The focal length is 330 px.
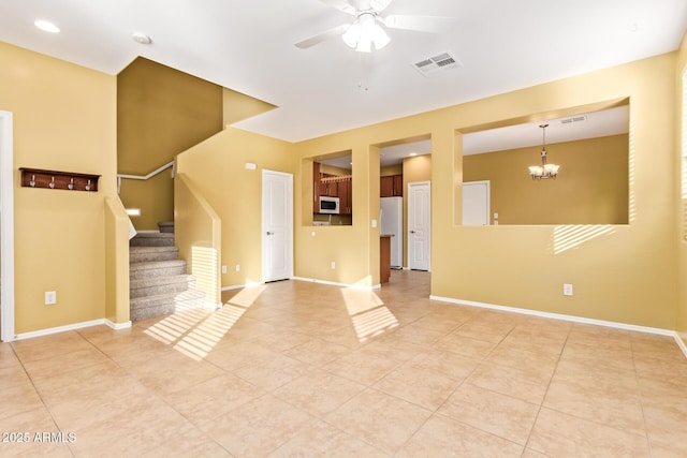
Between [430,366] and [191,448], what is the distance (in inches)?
66.4

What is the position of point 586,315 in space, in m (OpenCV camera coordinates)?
(2.69, 0.96, 3.61)

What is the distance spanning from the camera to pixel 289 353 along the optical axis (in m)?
2.77

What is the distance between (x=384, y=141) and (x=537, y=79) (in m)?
2.19

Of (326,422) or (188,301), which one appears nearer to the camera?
(326,422)

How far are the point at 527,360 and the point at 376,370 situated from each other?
4.08 feet

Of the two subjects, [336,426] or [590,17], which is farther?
[590,17]

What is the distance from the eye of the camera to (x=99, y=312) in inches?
140

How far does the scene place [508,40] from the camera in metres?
2.93

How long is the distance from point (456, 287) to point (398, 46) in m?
3.12

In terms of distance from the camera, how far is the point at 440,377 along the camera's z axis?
2328 millimetres

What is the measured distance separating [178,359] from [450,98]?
420cm

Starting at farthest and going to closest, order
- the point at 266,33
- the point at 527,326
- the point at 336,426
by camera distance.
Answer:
the point at 527,326
the point at 266,33
the point at 336,426

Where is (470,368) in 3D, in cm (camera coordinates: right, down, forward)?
(96, 106, 247)

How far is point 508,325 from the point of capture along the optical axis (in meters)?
3.52

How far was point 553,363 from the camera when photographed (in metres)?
2.57

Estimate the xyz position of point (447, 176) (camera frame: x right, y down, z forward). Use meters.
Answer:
(1.44, -0.73, 4.54)

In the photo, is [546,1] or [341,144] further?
[341,144]

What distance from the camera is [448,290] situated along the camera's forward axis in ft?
15.1

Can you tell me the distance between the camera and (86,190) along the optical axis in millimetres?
3445

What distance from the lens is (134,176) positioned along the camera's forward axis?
215 inches

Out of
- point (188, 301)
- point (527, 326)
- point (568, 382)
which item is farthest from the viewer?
point (188, 301)

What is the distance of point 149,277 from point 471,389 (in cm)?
389
